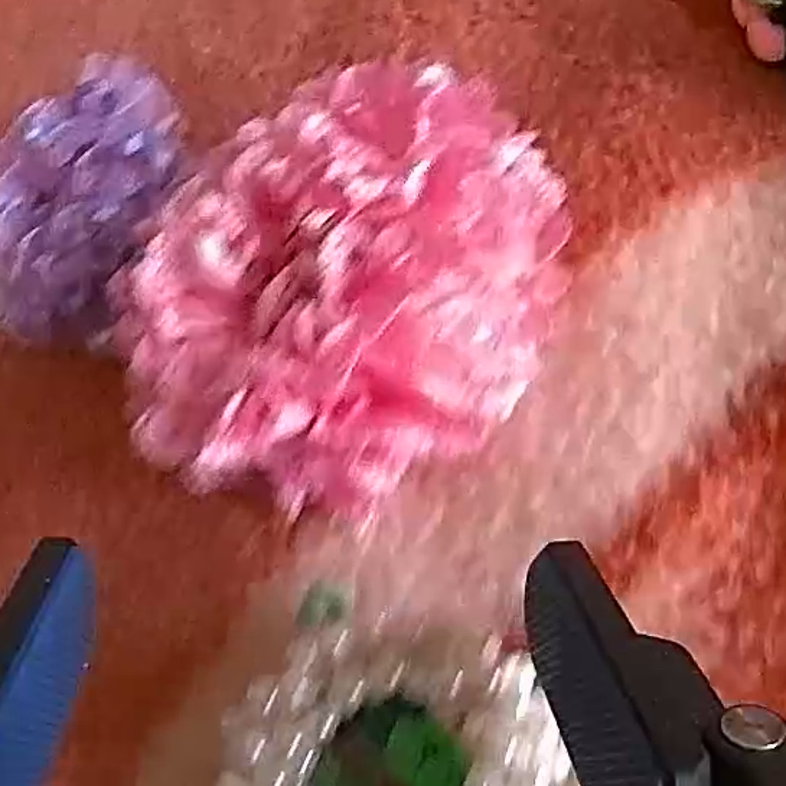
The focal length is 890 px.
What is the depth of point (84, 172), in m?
0.223
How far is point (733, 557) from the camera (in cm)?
13.0
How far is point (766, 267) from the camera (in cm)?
15.0
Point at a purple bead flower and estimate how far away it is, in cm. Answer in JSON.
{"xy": [78, 179], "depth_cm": 22.3}
